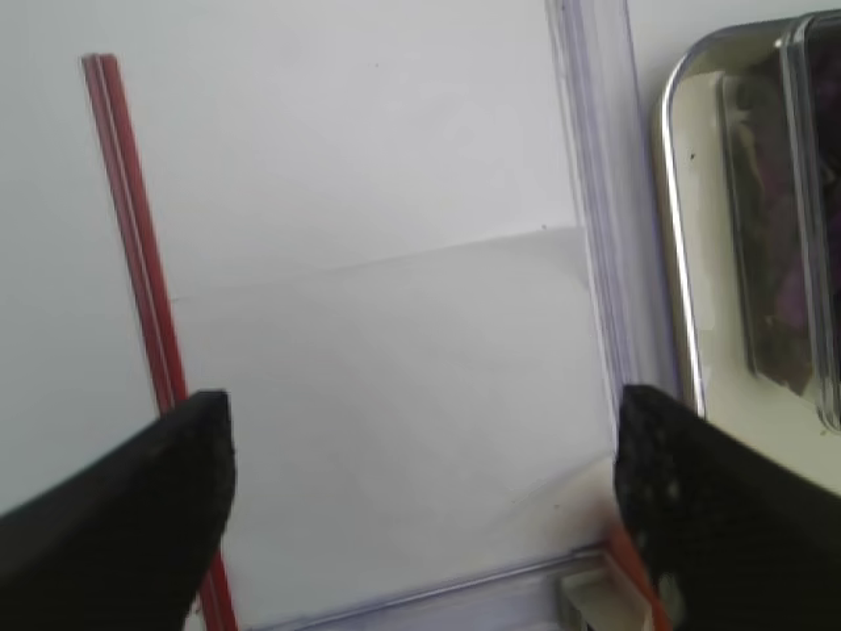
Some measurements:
how far forward must the claw go to be level with the red strip at (138, 288)
A: 4.3 in
B: 2.0 in
C: 20.2 in
D: 9.3 in

A

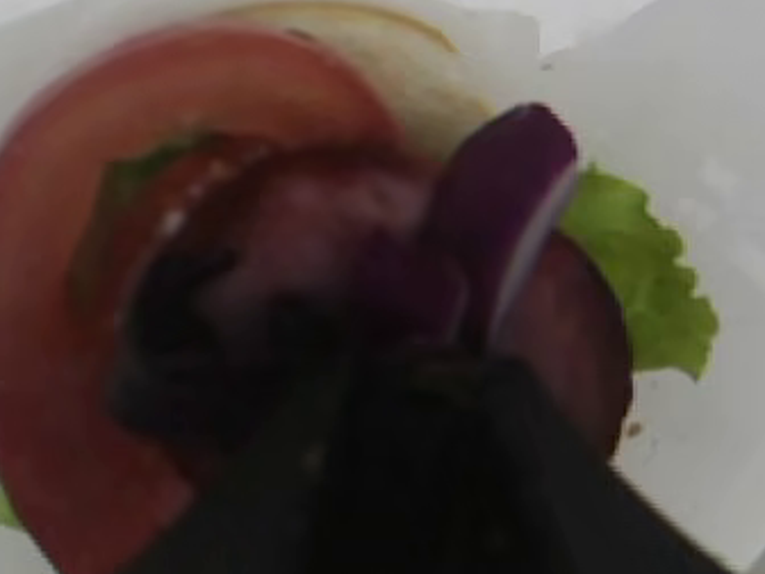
how far forward must the claw go to be level with the tomato slice at (42, 279)
A: 1.4 in
B: 0.8 in
C: 2.3 in
D: 3.9 in

B

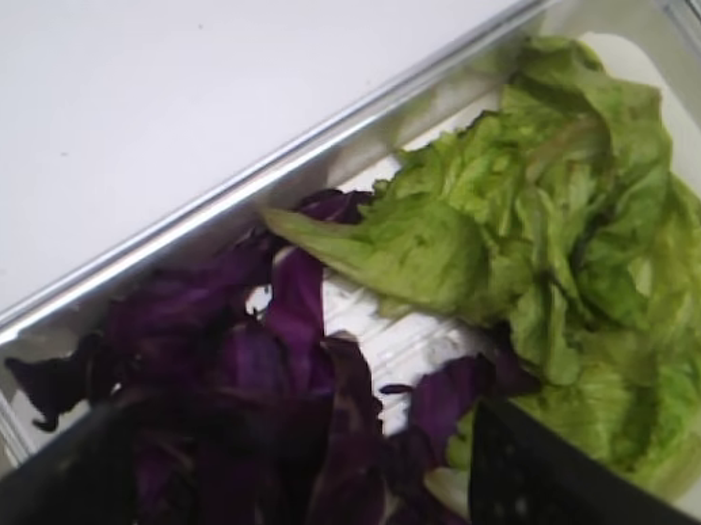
how far forward must the claw go to be level with the purple cabbage at (271, 448)
A: 0.3 in
B: 0.6 in
C: 2.7 in
D: 1.3 in

D

